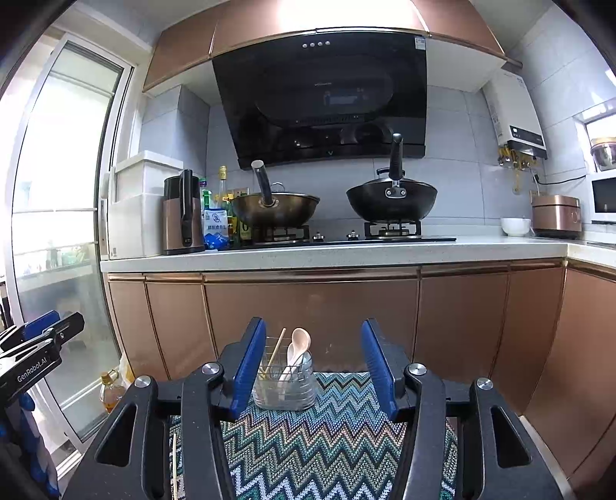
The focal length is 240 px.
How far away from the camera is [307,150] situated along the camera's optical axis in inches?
39.94

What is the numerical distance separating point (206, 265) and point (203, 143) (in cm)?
88.3

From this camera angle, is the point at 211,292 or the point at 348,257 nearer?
the point at 348,257

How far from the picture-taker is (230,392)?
0.071 m

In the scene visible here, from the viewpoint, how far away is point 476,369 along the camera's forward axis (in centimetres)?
54.1

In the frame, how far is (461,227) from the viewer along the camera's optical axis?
1.017 metres

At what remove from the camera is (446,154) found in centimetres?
97.4

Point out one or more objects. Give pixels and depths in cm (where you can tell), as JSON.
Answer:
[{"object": "zigzag-patterned cloth", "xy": [330, 442], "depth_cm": 34.8}, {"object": "white counter", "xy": [346, 252], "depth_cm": 53.5}, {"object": "kettle", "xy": [183, 215], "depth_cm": 62.4}, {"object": "rice cooker", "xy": [556, 215]}, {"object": "clear plastic holder", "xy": [283, 389]}]

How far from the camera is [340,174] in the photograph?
3.507ft

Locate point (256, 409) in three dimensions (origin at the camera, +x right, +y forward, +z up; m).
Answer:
(-0.128, 0.451, -0.332)

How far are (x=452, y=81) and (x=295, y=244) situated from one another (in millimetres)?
1217

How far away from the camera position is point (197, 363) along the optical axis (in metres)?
0.659

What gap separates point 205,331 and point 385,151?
1.023 m

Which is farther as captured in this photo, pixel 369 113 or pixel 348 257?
pixel 369 113

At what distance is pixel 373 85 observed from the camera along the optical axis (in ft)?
2.213

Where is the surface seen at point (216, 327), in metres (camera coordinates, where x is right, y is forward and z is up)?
(-0.280, 0.624, -0.189)

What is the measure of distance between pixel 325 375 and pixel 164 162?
0.885 m

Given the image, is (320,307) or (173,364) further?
(173,364)
